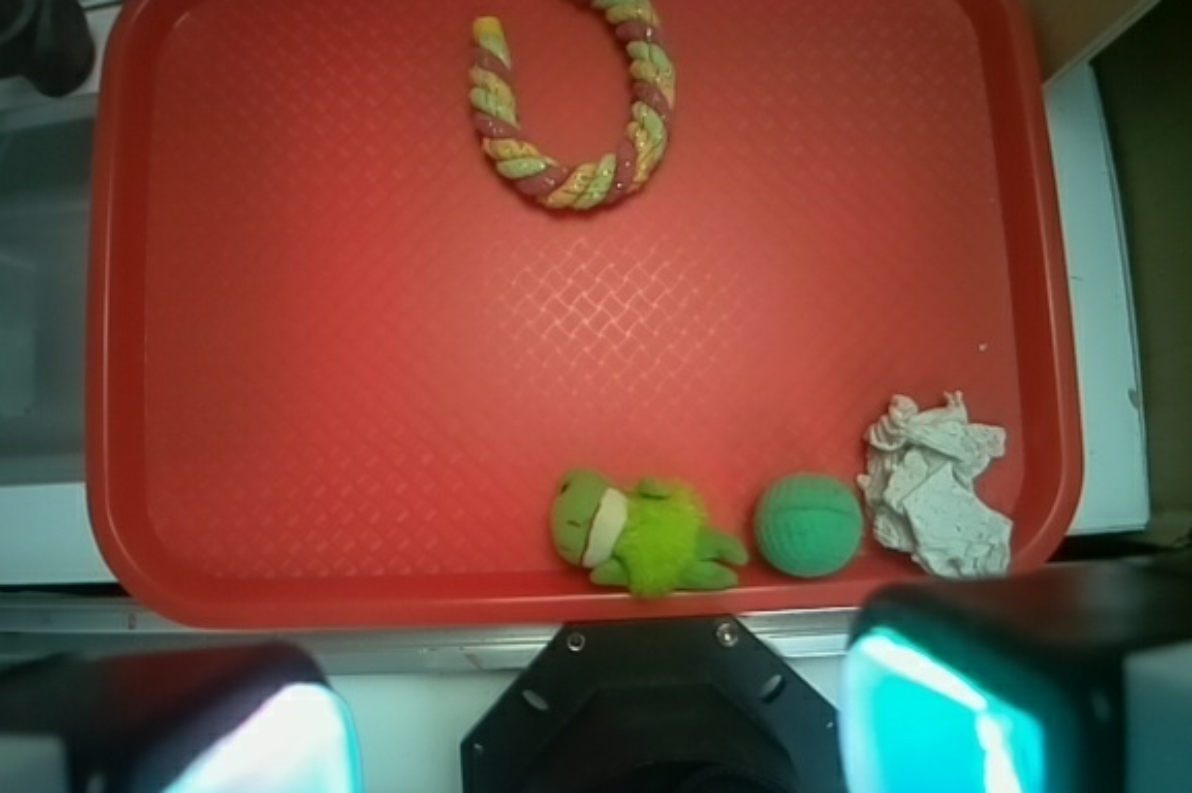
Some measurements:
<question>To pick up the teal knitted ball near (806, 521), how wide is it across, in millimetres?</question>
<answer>Around 41 millimetres across.</answer>
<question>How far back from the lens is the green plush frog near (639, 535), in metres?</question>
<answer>Maybe 0.251 metres.</answer>
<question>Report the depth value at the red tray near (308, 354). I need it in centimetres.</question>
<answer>Estimated at 27.9 centimetres.</answer>
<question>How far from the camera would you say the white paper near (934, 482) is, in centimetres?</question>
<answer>The white paper near (934, 482) sits about 25.0 centimetres away.</answer>
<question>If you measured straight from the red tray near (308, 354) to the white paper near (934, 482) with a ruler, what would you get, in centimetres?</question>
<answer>That's roughly 25.2 centimetres.</answer>
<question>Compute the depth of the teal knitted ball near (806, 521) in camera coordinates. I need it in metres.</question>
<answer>The camera is 0.253 metres from the teal knitted ball near (806, 521).</answer>
